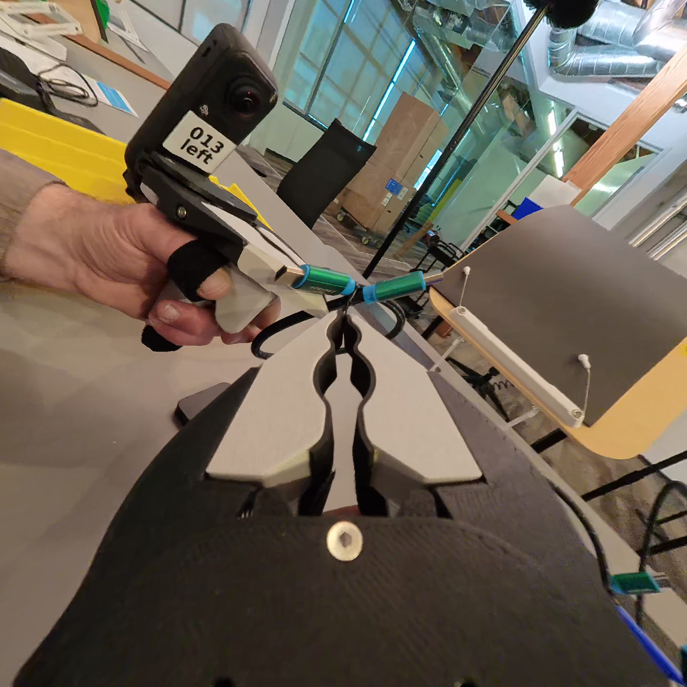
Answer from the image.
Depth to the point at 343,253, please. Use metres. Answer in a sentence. Looking through the camera, the point at 343,253 is about 3.235 metres away.
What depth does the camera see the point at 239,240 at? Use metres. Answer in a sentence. From the lens, the point at 239,240 is about 0.151 metres away.
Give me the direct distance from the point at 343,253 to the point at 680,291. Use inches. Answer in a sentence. A string stretched from the point at 343,253 to the point at 680,291 would measure 117.1 inches.
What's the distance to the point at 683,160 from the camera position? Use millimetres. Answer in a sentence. From where the picture was taken, the point at 683,160 is about 2658 millimetres away.
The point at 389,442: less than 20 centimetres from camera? Yes
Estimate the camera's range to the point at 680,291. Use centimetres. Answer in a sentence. The distance from the camera to the point at 680,291 is 46.1 centimetres.
